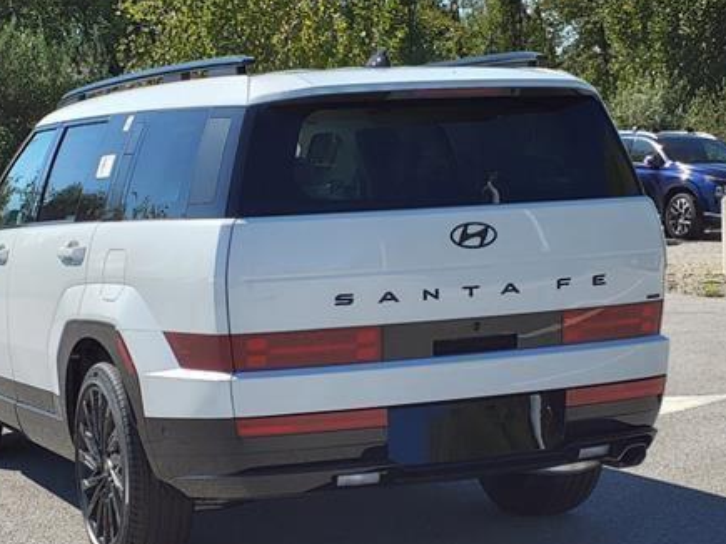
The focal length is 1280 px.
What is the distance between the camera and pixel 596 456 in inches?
191

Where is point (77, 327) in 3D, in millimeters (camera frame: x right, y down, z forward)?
(-1166, 229, 5192)

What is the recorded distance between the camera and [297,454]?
14.4 feet

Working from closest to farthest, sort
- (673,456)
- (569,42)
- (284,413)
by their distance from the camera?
1. (284,413)
2. (673,456)
3. (569,42)

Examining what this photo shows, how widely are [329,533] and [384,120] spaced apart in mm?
1937

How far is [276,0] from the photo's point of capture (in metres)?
23.4

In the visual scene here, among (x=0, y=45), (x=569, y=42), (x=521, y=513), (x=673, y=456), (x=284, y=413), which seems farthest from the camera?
(x=569, y=42)

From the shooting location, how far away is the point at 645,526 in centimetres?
558

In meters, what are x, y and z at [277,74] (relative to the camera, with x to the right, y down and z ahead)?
(-0.32, -0.75, 4.89)

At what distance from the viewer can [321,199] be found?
14.7 ft

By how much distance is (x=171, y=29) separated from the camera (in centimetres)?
2322

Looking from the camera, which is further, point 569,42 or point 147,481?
point 569,42

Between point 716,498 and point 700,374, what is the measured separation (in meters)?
3.35

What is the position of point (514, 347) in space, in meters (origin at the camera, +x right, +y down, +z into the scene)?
(0.55, 0.27, 4.65)

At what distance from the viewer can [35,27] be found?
43.1 metres

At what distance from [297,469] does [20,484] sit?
9.23 feet

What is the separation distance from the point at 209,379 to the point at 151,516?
786 mm

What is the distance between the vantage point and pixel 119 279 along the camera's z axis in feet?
16.1

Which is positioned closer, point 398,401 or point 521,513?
point 398,401

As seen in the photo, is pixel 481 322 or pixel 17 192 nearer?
pixel 481 322

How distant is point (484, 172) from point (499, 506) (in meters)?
1.84

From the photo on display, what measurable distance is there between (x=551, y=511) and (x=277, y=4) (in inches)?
741

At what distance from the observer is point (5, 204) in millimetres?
6532
